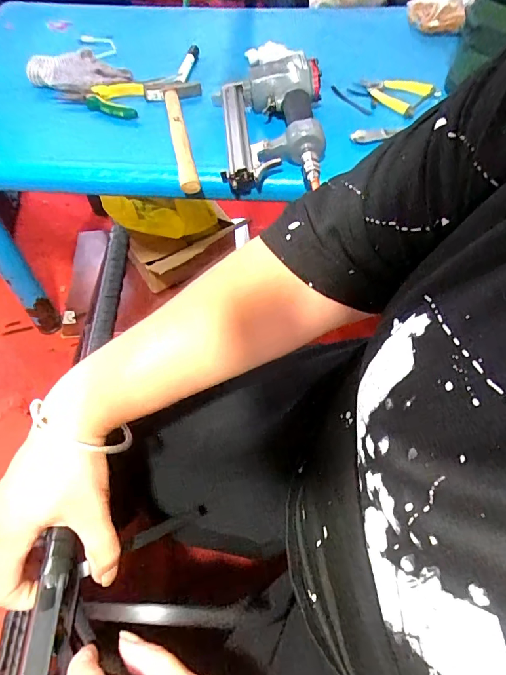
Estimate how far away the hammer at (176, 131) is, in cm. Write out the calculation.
Edges: (188, 82), (188, 195)
Real size across the line of sight ~ 17.1 cm
Apparent size = 195 - 82 = 113 px
Focal length ~ 410 px
Depth = focal length * real size / apparent size = 410 * 17.1 / 113 = 62.0 cm
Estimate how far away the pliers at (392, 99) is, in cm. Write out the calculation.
Edges: (361, 85), (436, 89)
Real size across the line of sight ~ 12.4 cm
Apparent size = sqrt((436 - 361)**2 + (89 - 85)**2) = 75 px
Depth = focal length * real size / apparent size = 410 * 12.4 / 75 = 67.8 cm
